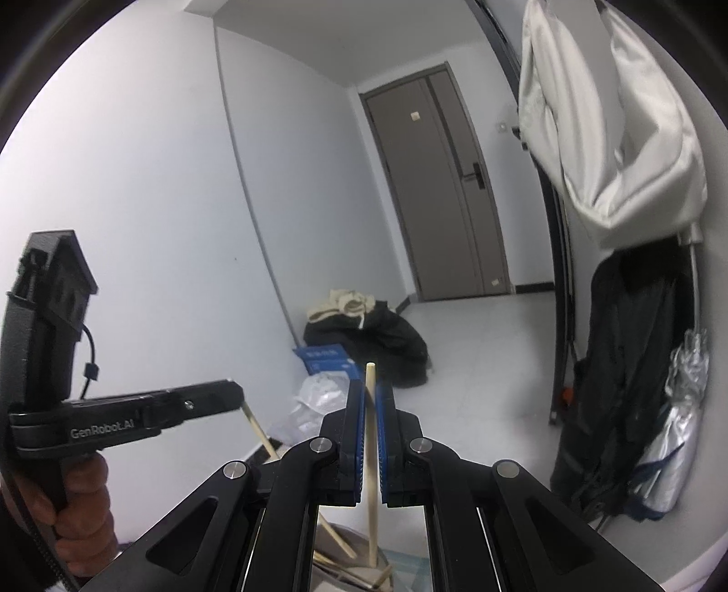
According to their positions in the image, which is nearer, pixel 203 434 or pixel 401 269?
pixel 203 434

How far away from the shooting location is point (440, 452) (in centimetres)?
7.6

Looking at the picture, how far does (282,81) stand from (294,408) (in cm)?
201.4

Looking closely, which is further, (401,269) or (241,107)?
(401,269)

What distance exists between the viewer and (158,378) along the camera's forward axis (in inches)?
30.35

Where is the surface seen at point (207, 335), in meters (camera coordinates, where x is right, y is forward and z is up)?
(-0.642, 0.966, -0.077)

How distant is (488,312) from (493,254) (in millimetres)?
515

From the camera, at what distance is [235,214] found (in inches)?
43.14

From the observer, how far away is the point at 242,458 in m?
1.021

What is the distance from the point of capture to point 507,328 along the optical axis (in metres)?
1.668

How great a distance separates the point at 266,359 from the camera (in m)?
1.209

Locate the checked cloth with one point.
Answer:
(409,564)

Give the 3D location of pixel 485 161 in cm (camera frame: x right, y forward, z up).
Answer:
(89.2, 182.5, 120.4)

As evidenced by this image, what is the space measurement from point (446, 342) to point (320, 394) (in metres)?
0.892

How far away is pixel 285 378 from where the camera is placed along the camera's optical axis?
4.216ft

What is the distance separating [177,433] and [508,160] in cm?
257.8

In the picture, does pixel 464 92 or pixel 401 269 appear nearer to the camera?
pixel 464 92

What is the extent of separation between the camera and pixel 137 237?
0.715 m
